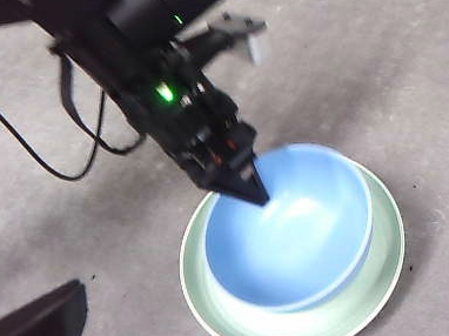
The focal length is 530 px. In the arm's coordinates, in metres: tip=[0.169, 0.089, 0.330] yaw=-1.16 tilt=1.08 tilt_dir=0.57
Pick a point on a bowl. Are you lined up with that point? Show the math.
Bowl: at (288, 222)
Spot straight below the gripper: below the image
Error right in the image ≈ -0.070 m
Error up in the image ≈ 0.207 m
Image right, in the arm's axes = (cos(yaw), sin(yaw)) = (cos(-1.16), sin(-1.16)) = (0.399, -0.917)
Image up, in the arm's axes = (-sin(yaw), cos(yaw)) = (0.917, 0.399)
Move = error right · image right + error up · image up = -0.070 · (0.399, -0.917) + 0.207 · (0.917, 0.399) = (0.162, 0.147) m
Target = tip + move = (0.169, 0.089) + (0.162, 0.147) = (0.331, 0.236) m
Distance to move = √(0.162² + 0.147²) = 0.219 m
Lined up (within 0.02 m)? 0.219 ≥ 0.02, so no
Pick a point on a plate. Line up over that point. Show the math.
Plate: at (383, 276)
Spot straight below the gripper: below the image
Error right in the image ≈ 0.006 m
Error up in the image ≈ 0.156 m
Image right, in the arm's axes = (cos(yaw), sin(yaw)) = (cos(-1.16), sin(-1.16)) = (0.399, -0.917)
Image up, in the arm's axes = (-sin(yaw), cos(yaw)) = (0.917, 0.399)
Move = error right · image right + error up · image up = 0.006 · (0.399, -0.917) + 0.156 · (0.917, 0.399) = (0.145, 0.057) m
Target = tip + move = (0.169, 0.089) + (0.145, 0.057) = (0.314, 0.146) m
Distance to move = √(0.145² + 0.057²) = 0.156 m
Lined up to begin with (within 0.02 m)? 0.156 ≥ 0.02, so no
